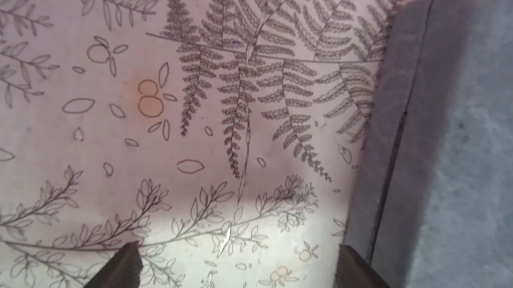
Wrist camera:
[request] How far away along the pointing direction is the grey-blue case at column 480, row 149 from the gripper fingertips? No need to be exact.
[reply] 1 cm.
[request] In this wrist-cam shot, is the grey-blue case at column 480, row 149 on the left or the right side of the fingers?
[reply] Right.
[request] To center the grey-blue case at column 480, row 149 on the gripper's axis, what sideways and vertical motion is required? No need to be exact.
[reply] Right by 8 cm, up by 4 cm.
